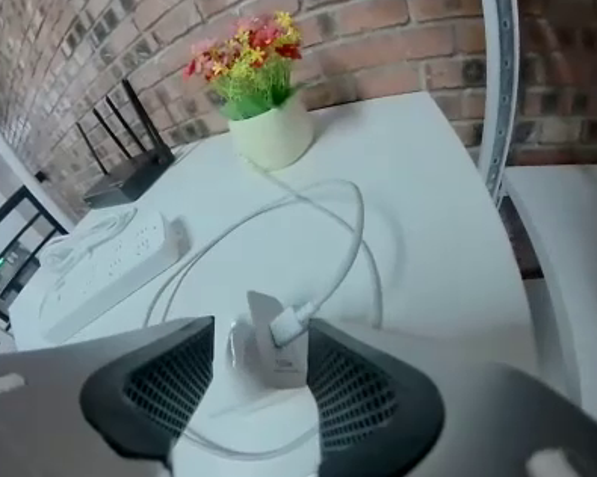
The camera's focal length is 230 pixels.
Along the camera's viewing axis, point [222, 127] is 48 cm out.
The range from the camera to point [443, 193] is 18 cm.
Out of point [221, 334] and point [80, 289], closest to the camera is point [221, 334].
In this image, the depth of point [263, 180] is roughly 28 cm.
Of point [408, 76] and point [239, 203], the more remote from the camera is point [408, 76].
